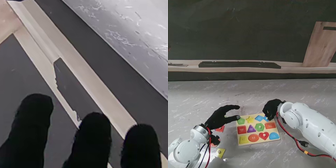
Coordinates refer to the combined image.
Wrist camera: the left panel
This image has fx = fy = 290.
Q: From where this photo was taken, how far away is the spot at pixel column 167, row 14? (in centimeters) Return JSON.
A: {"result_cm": 33.8}
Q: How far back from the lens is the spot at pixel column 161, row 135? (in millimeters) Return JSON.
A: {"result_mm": 541}
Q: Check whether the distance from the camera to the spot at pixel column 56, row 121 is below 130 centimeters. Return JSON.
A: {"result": true}
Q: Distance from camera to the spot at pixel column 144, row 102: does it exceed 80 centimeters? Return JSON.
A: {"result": false}
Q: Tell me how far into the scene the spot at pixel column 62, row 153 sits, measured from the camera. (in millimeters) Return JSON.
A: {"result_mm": 569}
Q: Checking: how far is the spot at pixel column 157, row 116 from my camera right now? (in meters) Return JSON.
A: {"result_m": 0.555}
